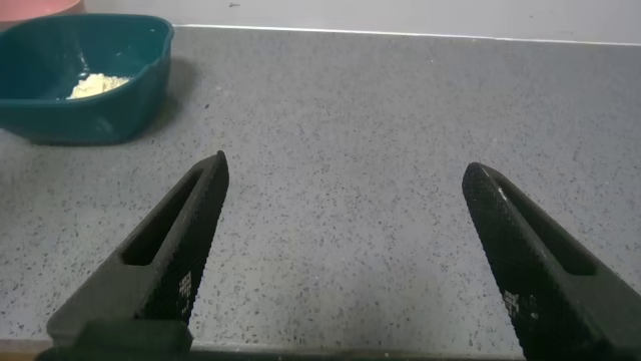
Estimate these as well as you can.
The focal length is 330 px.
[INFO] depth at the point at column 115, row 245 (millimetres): 287
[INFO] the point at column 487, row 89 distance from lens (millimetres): 472
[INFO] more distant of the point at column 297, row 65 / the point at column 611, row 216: point at column 297, row 65
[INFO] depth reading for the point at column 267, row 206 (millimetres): 322
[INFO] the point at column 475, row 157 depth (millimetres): 373
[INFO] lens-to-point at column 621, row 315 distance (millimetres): 64
